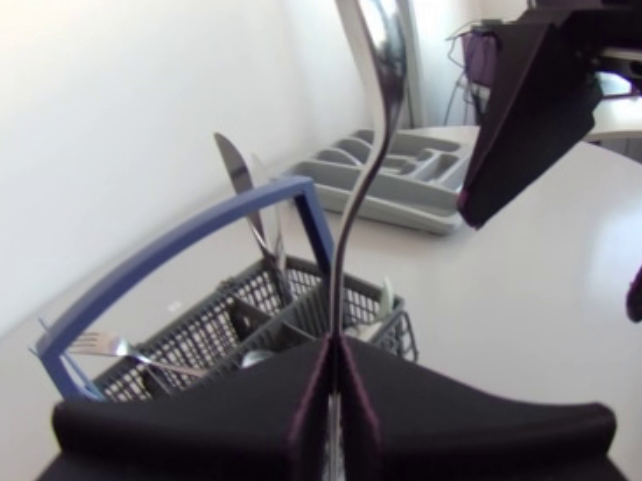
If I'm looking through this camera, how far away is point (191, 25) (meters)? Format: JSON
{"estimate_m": 0.721}
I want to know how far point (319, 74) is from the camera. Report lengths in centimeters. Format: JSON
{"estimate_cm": 103.6}
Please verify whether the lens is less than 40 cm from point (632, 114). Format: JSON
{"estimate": false}
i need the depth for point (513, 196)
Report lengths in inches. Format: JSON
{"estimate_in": 4.6}
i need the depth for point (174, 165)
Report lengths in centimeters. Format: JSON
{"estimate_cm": 78.1}
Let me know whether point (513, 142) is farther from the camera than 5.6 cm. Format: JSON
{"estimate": true}
